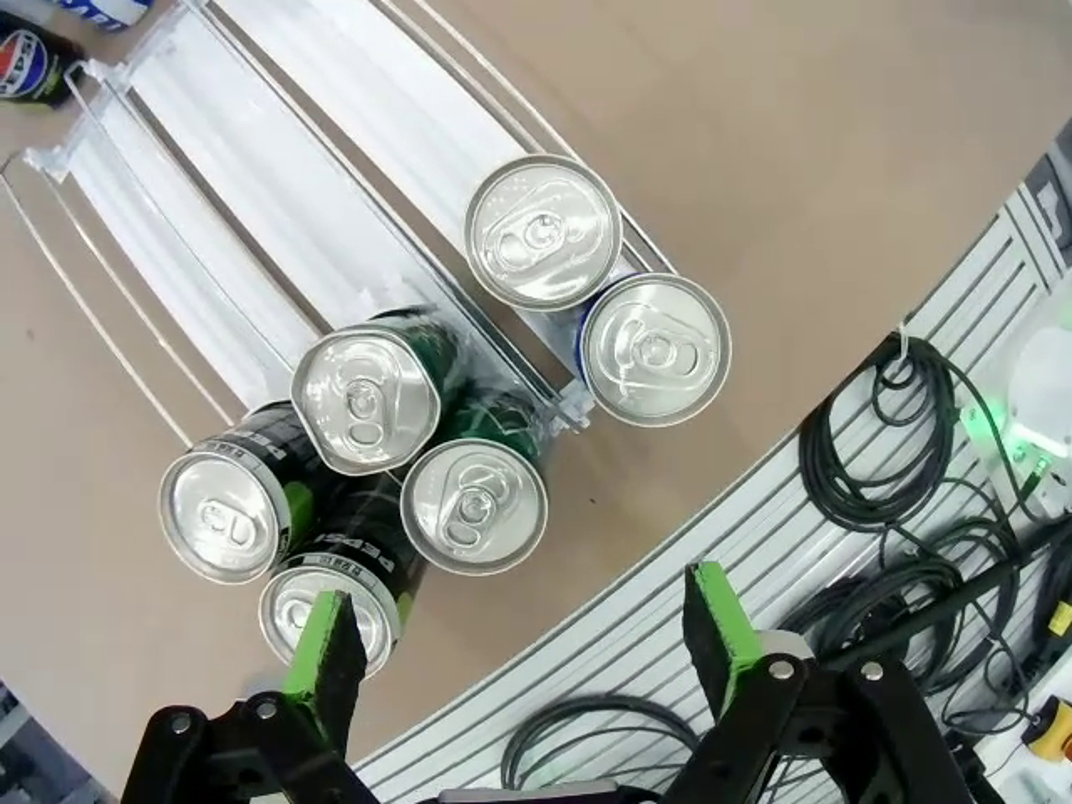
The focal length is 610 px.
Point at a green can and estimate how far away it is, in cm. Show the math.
Position in the image: (374, 389)
Endpoints: (358, 325), (412, 460)
Size in the image = √((412 - 358)² + (460 - 325)²) = 145 px
Real size ≈ 4.9 cm
Depth = focal length × real size / size in the image = 610 × 4.9 / 145 = 20.6 cm
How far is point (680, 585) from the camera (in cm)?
53.0
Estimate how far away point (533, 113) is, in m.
0.31
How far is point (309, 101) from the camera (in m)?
0.30
